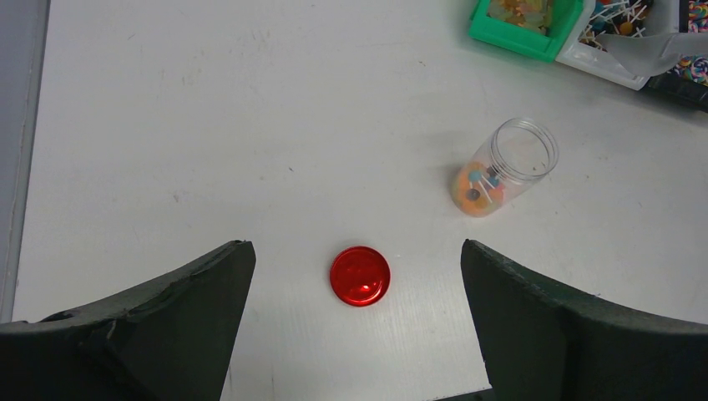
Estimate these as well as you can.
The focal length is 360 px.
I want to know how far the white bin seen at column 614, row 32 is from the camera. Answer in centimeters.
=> Around 51.0 cm.
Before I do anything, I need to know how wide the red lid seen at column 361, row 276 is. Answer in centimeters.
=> Around 6.6 cm.
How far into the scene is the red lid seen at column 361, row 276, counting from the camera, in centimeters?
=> Around 39.1 cm.
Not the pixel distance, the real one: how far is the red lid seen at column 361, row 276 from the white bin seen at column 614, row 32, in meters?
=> Around 0.498 m.
